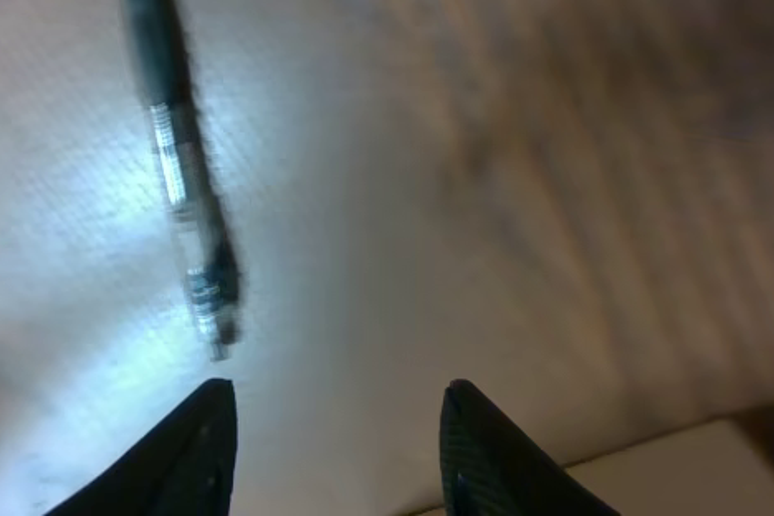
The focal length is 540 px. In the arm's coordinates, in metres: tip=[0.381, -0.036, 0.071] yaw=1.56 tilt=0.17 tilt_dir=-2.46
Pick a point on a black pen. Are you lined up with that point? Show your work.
Black pen: at (151, 12)
Spot straight below the gripper: (358, 243)
Offset right in the picture ≈ -0.060 m
Offset up in the picture ≈ 0.068 m
Picture right, in the arm's axes = (cos(yaw), sin(yaw)) = (cos(1.56), sin(1.56)) = (0.011, 1.000)
Picture up, in the arm's axes = (-sin(yaw), cos(yaw)) = (-1.000, 0.011)
Move = offset right × picture right + offset up × picture up = -0.060 × (0.011, 1.000) + 0.068 × (-1.000, 0.011) = (-0.069, -0.059) m
Target = tip + move = (0.381, -0.036) + (-0.069, -0.059) = (0.312, -0.095) m
Length of the move = √((-0.069)² + (-0.059)²) = 0.091 m
Lined up (within 0.02 m)? 0.091 ≥ 0.02, so no
